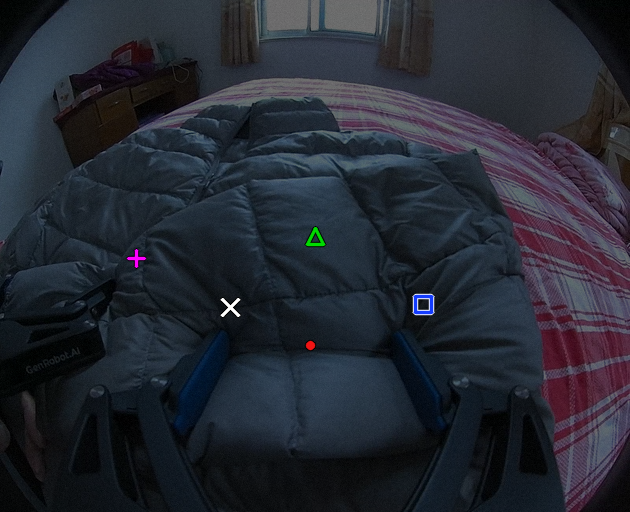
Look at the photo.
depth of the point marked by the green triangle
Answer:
0.113 m, roughly.
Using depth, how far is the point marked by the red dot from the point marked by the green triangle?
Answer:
Straight line: 0.050 m.
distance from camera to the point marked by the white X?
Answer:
About 0.100 m from the camera.
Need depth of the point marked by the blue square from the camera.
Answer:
Maybe 0.101 m.
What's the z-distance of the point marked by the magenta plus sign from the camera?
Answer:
Close to 0.105 m.
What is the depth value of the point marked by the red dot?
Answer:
The camera is 0.094 m from the point marked by the red dot.
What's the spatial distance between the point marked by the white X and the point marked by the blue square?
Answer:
About 0.087 m, straight-line.
